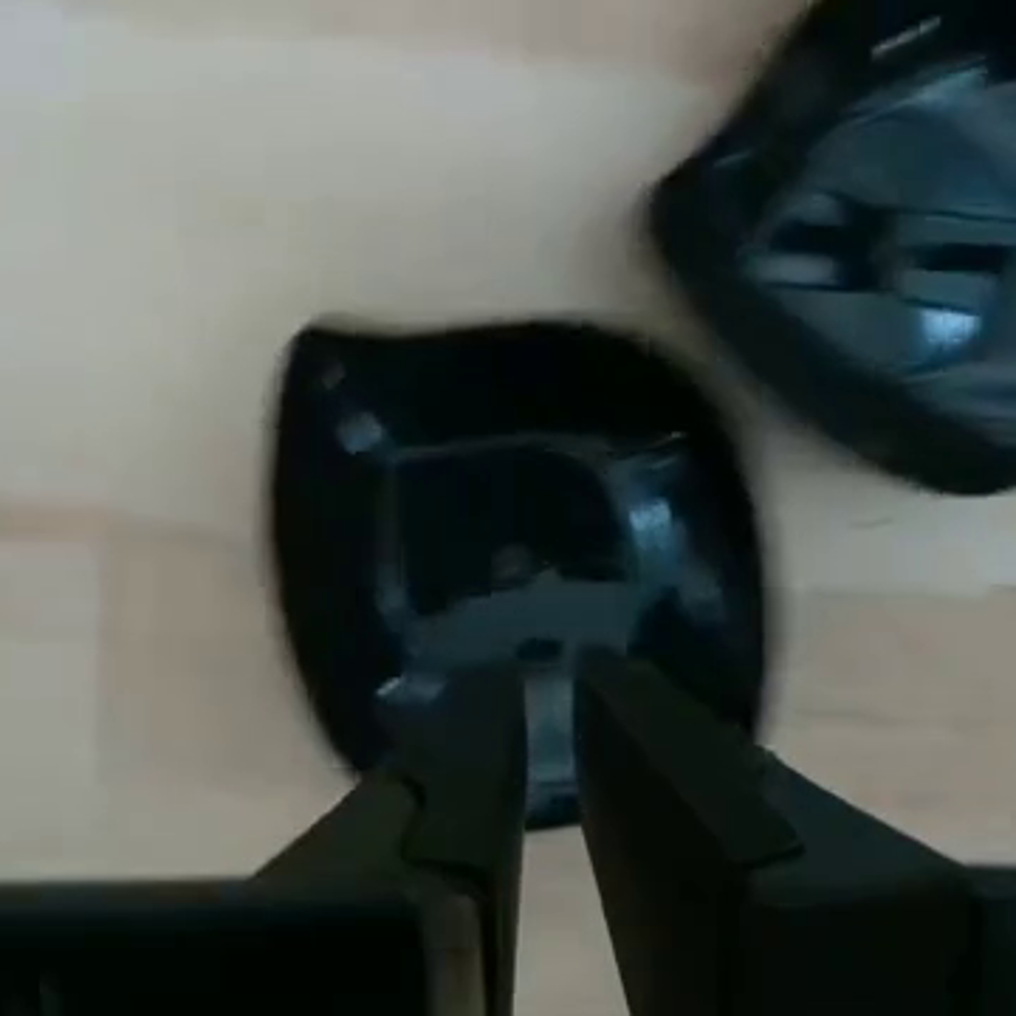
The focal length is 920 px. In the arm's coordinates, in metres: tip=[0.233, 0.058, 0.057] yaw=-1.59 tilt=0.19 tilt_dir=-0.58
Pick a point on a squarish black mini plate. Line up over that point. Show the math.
Squarish black mini plate: at (503, 509)
Spot straight below the gripper: (484, 573)
Error right in the image: about 0.003 m
Error up in the image: about 0.011 m
Image right, in the arm's axes = (cos(yaw), sin(yaw)) = (cos(-1.59), sin(-1.59)) = (-0.019, -1.000)
Image up, in the arm's axes = (-sin(yaw), cos(yaw)) = (1.000, -0.019)
Move = error right * image right + error up * image up = 0.003 * (-0.019, -1.000) + 0.011 * (1.000, -0.019) = (0.011, -0.003) m
Goal = tip + move = (0.233, 0.058) + (0.011, -0.003) = (0.244, 0.055) m
Length of the move = sqrt(0.011^2 + (-0.003)^2) = 0.011 m
Lined up before the move (within 0.02 m)? 0.011 < 0.02, so yes
